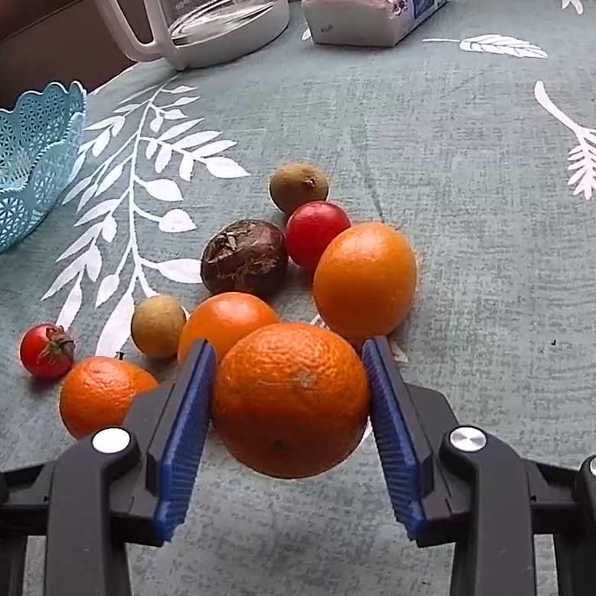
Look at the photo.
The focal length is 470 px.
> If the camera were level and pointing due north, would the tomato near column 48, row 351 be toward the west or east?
west
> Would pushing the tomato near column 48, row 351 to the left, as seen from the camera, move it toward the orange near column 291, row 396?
no
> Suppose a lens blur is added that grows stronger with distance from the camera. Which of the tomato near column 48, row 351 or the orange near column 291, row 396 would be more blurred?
the tomato
